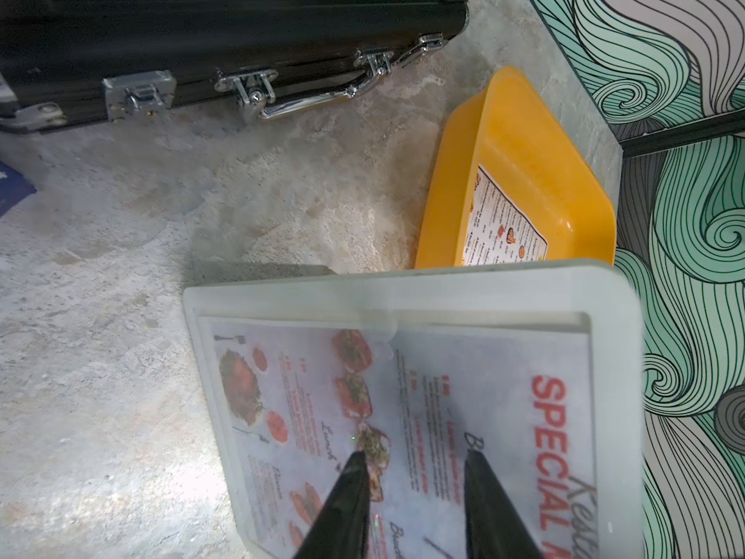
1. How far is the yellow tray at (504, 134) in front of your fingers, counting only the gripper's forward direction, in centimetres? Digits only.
33.7
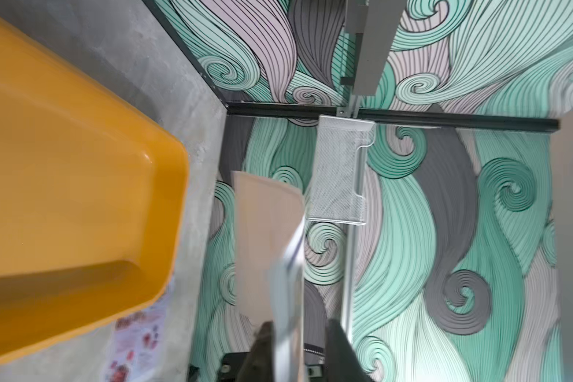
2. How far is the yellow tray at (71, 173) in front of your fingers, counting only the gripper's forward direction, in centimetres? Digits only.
22.2
